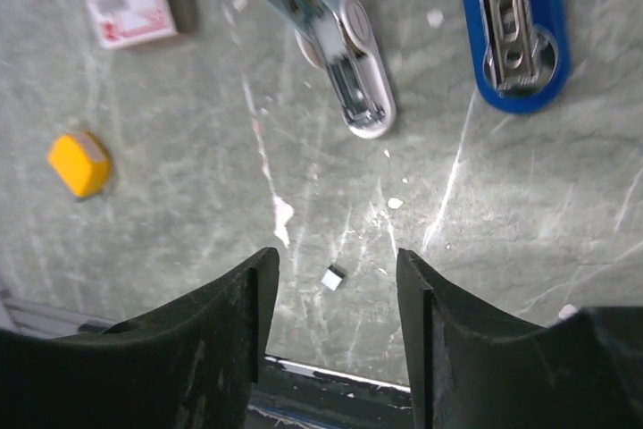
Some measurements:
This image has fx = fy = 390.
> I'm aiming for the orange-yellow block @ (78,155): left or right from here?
left
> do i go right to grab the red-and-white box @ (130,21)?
No.
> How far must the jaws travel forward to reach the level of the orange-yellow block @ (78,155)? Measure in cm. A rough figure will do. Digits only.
15
